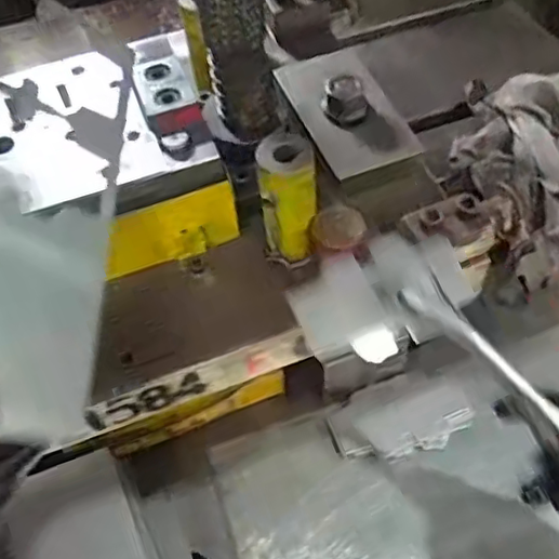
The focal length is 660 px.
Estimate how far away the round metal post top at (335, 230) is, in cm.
47.7
